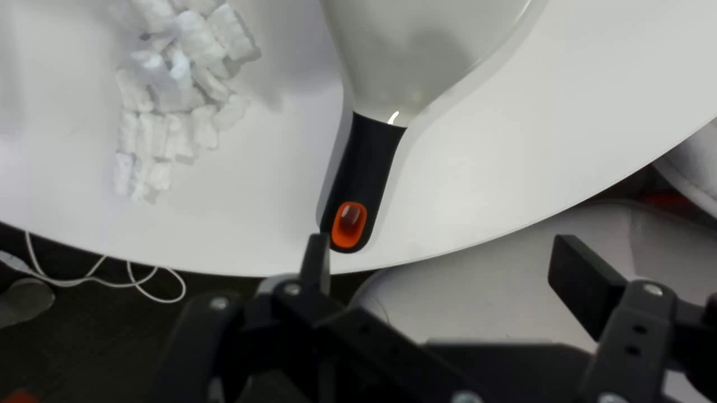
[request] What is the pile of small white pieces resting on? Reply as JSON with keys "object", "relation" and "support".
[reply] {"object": "pile of small white pieces", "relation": "on", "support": "white table"}
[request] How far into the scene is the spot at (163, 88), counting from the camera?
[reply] 26.8 cm
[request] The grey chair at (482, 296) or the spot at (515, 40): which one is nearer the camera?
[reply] the spot at (515, 40)
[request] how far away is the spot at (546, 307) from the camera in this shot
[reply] 68.8 cm
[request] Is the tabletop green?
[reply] No, the tabletop is white.
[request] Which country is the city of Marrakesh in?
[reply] Morocco
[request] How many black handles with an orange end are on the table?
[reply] Just one
